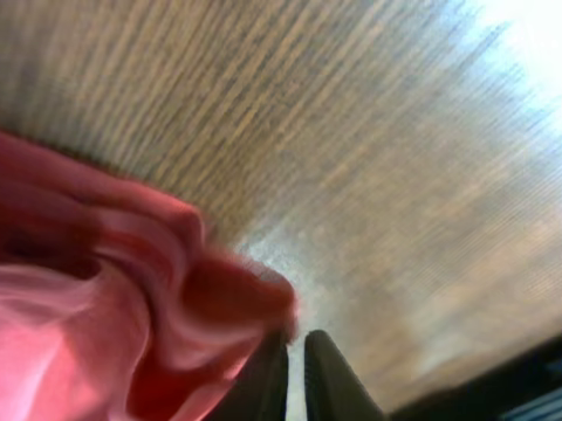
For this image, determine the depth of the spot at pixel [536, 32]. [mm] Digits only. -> 82
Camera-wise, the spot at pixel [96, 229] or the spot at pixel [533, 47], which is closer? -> spot at pixel [533, 47]
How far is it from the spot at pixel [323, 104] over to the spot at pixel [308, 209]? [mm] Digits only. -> 34
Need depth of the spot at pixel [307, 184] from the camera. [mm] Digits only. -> 106
